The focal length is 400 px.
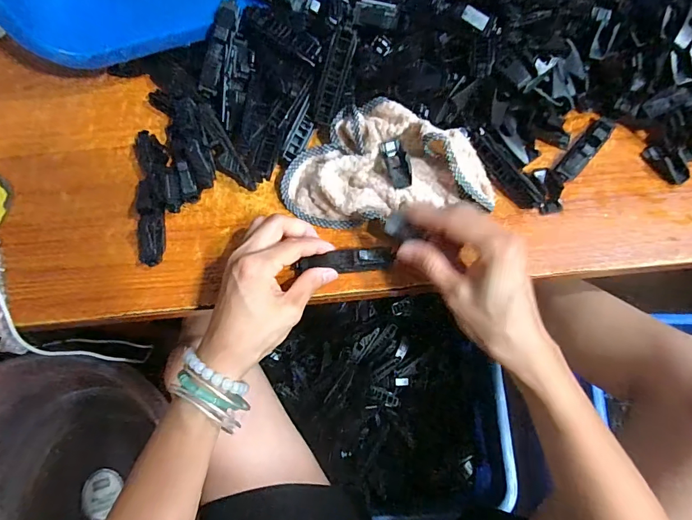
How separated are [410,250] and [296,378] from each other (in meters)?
0.40

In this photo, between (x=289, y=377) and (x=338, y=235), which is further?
(x=289, y=377)

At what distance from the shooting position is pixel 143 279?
336 millimetres

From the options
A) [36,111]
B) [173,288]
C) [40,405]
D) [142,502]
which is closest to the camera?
[142,502]

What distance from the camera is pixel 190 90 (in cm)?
35.4

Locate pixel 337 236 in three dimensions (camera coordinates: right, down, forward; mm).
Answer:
(-7, -21, 347)

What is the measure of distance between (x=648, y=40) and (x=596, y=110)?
66 mm

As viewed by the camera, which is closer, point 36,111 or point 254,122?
point 254,122

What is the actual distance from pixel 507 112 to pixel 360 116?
0.428 ft

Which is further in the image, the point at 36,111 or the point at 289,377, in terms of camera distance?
the point at 289,377

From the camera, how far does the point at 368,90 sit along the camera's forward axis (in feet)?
1.14

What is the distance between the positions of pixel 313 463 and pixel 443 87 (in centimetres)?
42.1

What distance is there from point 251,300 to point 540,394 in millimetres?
201

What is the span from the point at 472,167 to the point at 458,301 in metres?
0.14

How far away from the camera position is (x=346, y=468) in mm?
571

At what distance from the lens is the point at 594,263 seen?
0.34 m

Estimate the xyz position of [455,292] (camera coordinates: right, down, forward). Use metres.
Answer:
(0.073, 0.022, 0.271)

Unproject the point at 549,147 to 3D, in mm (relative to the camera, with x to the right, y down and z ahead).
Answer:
(186, -103, 369)

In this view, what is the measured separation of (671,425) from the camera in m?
0.33

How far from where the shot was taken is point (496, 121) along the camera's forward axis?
354mm

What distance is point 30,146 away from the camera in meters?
0.37

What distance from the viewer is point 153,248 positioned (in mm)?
334

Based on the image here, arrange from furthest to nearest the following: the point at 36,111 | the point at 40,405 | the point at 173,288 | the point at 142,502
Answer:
the point at 40,405, the point at 36,111, the point at 173,288, the point at 142,502
